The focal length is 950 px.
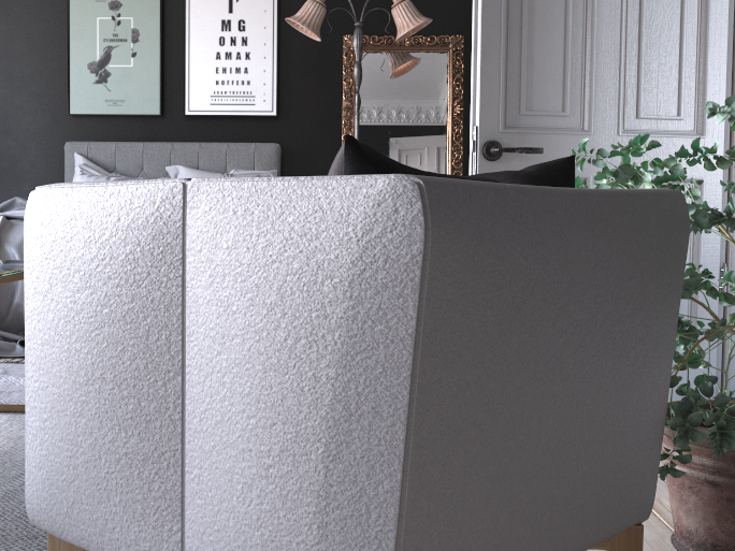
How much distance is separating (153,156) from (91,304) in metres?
6.61

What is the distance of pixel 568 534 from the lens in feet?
4.44

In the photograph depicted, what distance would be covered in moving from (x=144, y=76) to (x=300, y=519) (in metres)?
7.17

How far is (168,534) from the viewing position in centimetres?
127

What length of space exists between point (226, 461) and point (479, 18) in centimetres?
273

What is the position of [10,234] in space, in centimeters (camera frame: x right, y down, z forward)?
(-202, -23, 527)

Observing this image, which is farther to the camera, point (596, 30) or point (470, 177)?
point (596, 30)

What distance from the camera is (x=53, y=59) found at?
7802 mm

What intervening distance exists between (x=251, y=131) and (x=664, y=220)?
666cm

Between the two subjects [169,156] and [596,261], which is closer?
[596,261]

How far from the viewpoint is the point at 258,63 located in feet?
25.5

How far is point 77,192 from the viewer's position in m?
1.37

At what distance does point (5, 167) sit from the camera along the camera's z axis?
309 inches

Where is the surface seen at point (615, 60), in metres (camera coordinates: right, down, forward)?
(0.95, -0.83, 3.72)

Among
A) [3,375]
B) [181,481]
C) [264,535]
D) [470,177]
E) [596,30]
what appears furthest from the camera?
[3,375]

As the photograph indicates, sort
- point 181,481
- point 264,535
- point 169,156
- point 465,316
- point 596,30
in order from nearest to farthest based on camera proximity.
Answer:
point 465,316, point 264,535, point 181,481, point 596,30, point 169,156

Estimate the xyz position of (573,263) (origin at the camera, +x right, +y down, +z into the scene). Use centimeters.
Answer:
(26, -2, 123)

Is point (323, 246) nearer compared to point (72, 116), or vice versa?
point (323, 246)

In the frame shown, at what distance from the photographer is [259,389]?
1.14 m

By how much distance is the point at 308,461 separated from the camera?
1097 millimetres

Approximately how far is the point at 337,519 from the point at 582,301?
0.43m

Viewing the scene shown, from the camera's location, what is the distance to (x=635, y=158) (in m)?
3.77

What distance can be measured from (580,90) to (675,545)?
2.09 metres
